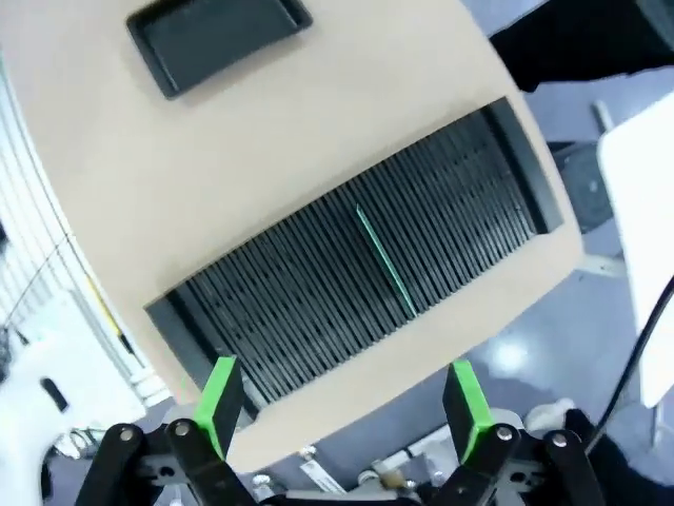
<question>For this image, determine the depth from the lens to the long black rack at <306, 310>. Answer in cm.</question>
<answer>Close to 41.2 centimetres.</answer>
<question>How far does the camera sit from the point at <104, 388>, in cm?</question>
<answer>Approximately 51.8 centimetres.</answer>
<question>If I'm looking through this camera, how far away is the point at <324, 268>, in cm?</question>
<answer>Looks like 41.1 centimetres.</answer>
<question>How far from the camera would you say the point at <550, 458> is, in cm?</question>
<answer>8.2 centimetres, roughly.</answer>
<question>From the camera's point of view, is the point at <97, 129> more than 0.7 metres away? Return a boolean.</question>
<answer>False</answer>
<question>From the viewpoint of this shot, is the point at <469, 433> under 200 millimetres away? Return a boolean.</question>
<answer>True</answer>
